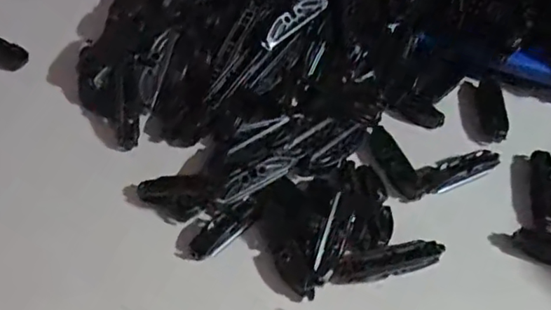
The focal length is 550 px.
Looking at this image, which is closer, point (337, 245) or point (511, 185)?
point (337, 245)

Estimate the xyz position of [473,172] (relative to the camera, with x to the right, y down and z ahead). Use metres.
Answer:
(0.169, 0.015, 0.468)

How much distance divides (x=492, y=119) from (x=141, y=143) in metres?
0.326

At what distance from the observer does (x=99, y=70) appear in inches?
19.01

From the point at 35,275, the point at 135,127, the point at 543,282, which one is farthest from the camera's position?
the point at 135,127

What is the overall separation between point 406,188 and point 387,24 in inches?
6.33

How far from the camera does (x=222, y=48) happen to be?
48.9 centimetres

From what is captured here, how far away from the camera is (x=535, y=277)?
425mm

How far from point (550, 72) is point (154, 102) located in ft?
1.248

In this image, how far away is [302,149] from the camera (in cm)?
45.9

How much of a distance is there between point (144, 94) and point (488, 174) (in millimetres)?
308

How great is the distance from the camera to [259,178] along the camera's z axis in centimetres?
42.7

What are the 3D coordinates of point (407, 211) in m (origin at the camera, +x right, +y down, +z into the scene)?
(0.106, 0.045, 0.440)

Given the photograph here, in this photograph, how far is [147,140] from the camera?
1.539ft

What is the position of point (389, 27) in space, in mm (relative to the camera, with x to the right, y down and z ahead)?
(107, -120, 514)

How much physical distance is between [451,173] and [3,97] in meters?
0.440

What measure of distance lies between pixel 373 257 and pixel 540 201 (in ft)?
0.525

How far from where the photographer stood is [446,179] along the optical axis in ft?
1.526

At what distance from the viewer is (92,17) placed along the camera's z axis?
0.569 metres

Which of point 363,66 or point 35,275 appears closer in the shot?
point 35,275

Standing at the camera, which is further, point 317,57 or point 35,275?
point 317,57

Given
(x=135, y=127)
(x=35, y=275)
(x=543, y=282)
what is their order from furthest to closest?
(x=135, y=127) > (x=543, y=282) > (x=35, y=275)

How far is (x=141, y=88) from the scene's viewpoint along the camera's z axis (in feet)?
1.563
